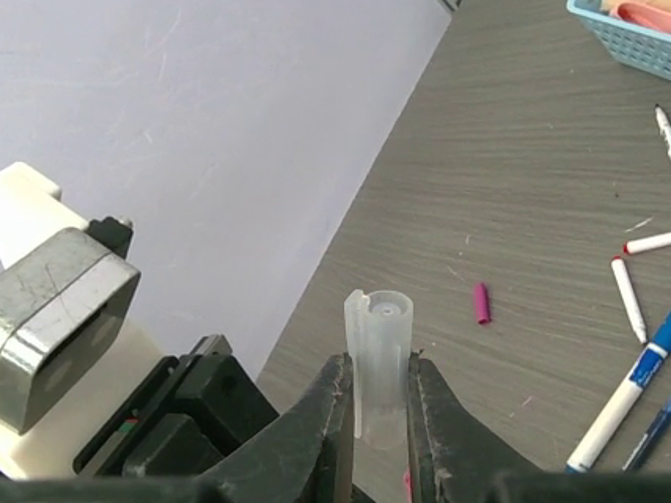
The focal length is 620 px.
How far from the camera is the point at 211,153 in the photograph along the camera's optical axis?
808 mm

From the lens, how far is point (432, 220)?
2.310ft

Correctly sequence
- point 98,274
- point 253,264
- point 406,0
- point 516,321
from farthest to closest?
point 406,0 > point 253,264 > point 516,321 > point 98,274

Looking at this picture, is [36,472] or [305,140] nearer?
[36,472]

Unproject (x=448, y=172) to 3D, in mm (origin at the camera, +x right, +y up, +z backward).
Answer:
(134, 93, -728)

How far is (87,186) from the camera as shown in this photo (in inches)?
29.08

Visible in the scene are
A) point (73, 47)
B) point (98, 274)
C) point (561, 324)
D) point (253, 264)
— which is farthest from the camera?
point (253, 264)

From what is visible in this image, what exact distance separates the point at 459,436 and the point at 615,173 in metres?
0.520

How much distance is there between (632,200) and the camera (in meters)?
0.514

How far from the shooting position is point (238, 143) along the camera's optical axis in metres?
0.824

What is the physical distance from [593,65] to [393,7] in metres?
0.371

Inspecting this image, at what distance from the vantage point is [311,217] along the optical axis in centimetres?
89.4

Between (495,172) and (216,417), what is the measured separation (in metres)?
0.536

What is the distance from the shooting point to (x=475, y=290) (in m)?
0.587

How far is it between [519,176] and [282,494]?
0.609 m

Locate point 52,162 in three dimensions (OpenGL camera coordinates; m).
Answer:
(-0.313, 0.098, -0.718)

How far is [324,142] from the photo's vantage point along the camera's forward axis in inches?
34.95

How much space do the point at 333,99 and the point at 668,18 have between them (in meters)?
0.483

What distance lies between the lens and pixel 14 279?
156 millimetres

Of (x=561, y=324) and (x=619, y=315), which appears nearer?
(x=619, y=315)

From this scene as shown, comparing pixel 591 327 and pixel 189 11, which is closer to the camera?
pixel 591 327

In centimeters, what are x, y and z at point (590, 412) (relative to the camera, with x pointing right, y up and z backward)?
(19.4, -12.2, -44.8)

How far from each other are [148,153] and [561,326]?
523 millimetres
